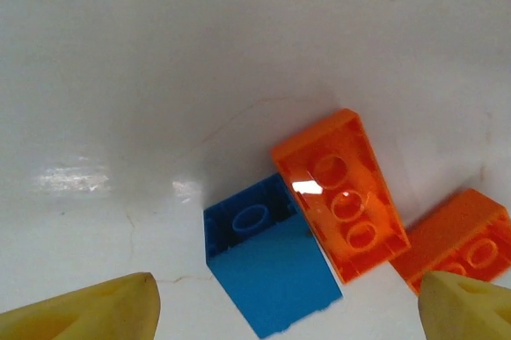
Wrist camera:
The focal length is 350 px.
Prompt: Treating the image as a 2D array with row 0 at the bottom, is the blue lego at (268, 266) in a higher-numbered row than the long red-orange lego at (339, 191)?
[1] no [2] yes
Response: [1]

Prompt: If the robot grabbed at the view's centre and missed the shorter red-orange lego at (457, 240), which way should the next attempt move, right or left?
[1] left [2] right
Response: [2]

Prompt: Suppose the long red-orange lego at (339, 191) is to be moved into the shorter red-orange lego at (457, 240)'s column of the photo. Is the needed shift toward the right?
[1] no [2] yes
Response: [2]

